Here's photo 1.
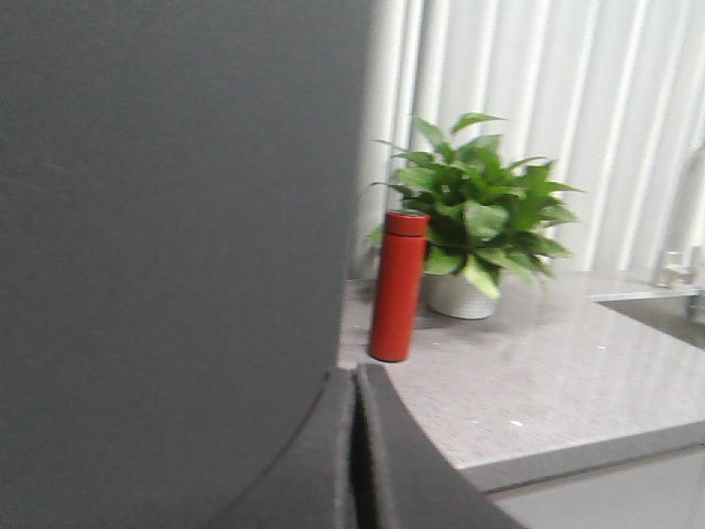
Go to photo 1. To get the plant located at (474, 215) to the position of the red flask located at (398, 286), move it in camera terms 12.9 centimeters left, 11.0 centimeters down and 9.3 centimeters back.
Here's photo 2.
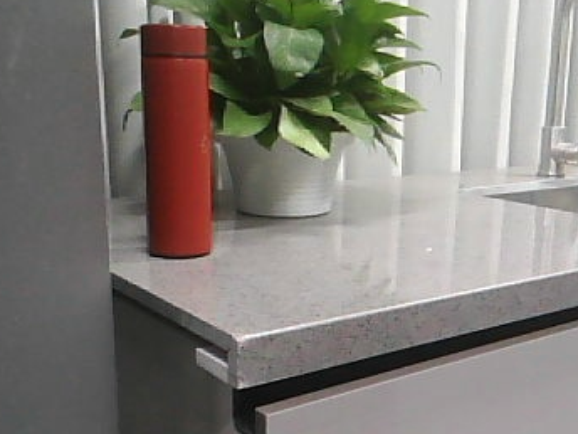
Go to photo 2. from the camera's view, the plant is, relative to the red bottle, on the right.
